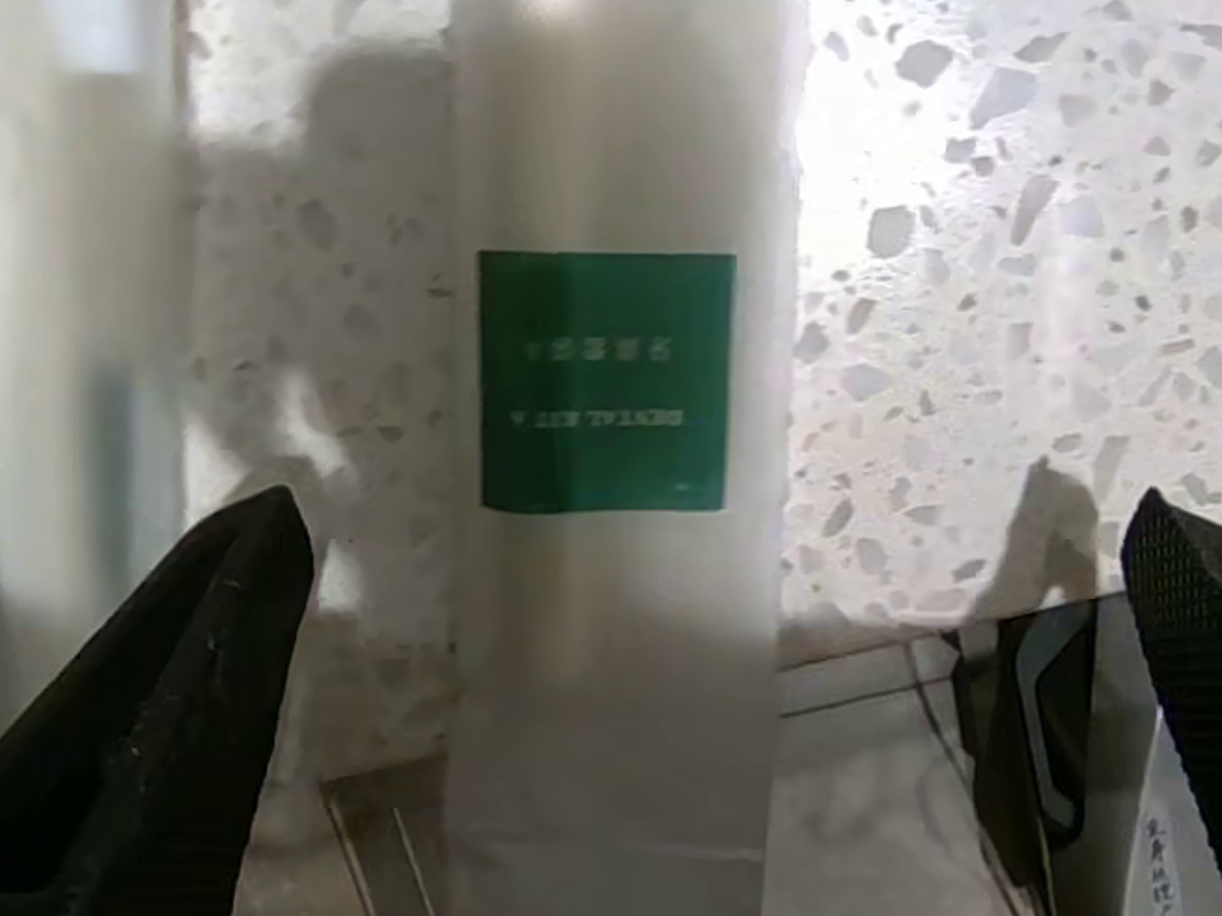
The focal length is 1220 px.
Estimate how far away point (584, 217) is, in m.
0.125
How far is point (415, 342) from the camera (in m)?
0.142
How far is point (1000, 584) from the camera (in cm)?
14.9
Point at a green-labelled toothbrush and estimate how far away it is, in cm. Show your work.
Position in the image: (603, 381)
Opposite edges: (471, 426), (785, 431)
Size in pixels = √((785 − 471)² + (431 − 426)²) = 314 px
Physical size ≈ 3.5 cm
Distance from the camera = focal length × physical size ÷ size in pixels = 1220 × 3.5 ÷ 314 = 13.6 cm
